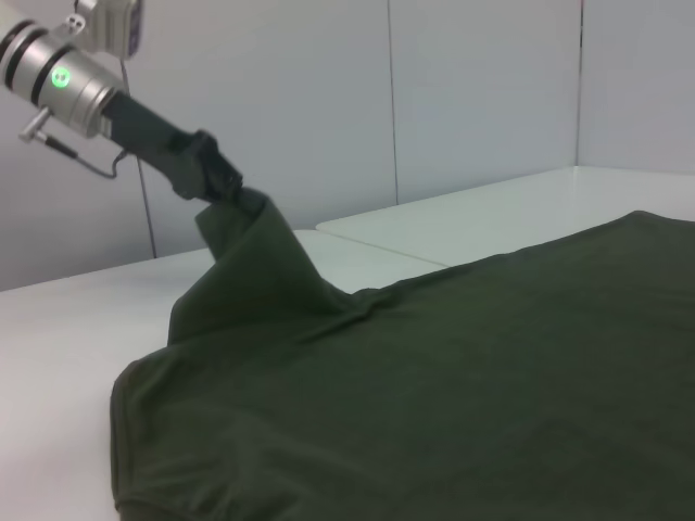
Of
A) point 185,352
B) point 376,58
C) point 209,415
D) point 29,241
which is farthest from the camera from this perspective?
point 376,58

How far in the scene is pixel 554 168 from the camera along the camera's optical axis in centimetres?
124.0

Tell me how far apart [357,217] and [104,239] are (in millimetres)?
353

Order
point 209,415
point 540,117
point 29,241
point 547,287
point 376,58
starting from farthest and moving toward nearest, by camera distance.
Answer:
point 540,117 → point 376,58 → point 29,241 → point 547,287 → point 209,415

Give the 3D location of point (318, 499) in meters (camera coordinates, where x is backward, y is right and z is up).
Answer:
(-0.324, -0.017, -0.117)

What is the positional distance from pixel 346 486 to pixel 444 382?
126mm

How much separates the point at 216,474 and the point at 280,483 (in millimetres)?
39

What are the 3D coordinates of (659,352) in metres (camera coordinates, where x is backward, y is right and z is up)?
(-0.466, 0.214, -0.064)

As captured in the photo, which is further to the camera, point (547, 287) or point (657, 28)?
point (657, 28)

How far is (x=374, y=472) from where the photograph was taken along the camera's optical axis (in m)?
0.34

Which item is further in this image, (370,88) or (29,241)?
(370,88)

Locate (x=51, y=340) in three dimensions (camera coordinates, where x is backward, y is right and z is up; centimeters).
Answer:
(-57.5, -26.2, -6.8)

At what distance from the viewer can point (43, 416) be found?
1.451 ft

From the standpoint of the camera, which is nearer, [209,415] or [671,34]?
[209,415]

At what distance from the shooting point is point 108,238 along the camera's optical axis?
2.751 feet

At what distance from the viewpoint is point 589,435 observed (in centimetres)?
36.8

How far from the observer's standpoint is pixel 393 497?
0.32 metres

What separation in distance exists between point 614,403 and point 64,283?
1.949 feet

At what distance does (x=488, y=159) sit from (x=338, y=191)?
30.6 cm

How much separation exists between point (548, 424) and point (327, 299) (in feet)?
0.75

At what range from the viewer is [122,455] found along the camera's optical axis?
1.260ft

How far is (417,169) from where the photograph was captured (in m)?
1.08

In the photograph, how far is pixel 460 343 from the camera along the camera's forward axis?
498mm
